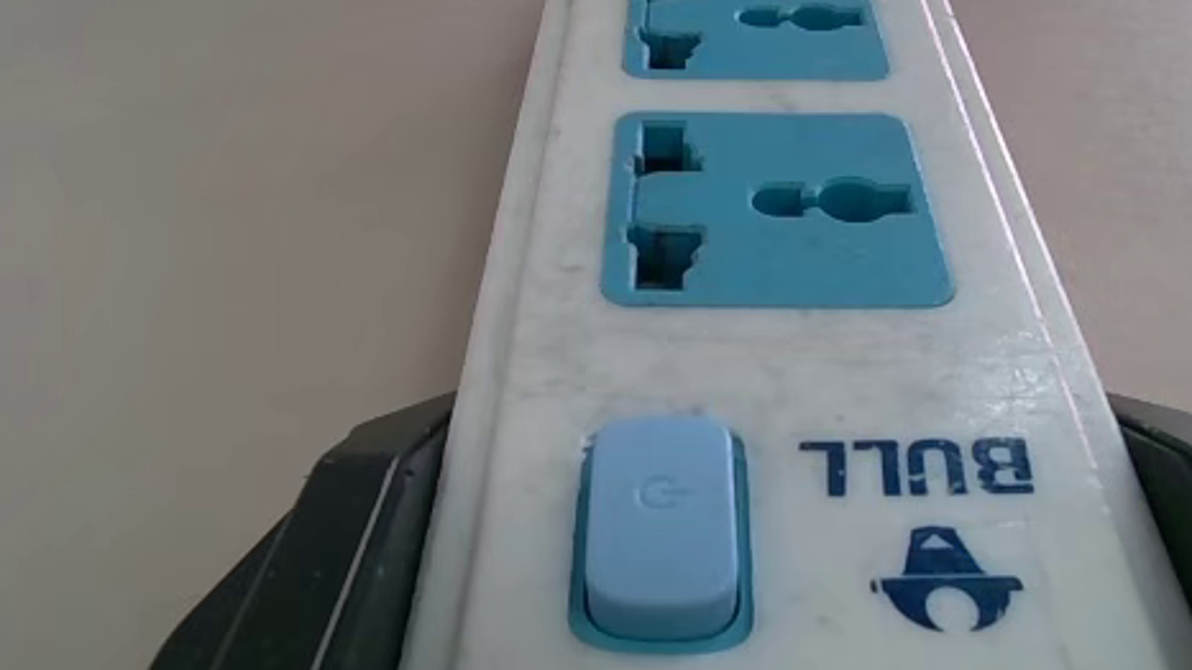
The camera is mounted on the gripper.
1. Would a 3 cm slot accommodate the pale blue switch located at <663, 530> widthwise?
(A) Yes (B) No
(A) Yes
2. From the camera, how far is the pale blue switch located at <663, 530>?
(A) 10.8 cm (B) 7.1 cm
(B) 7.1 cm
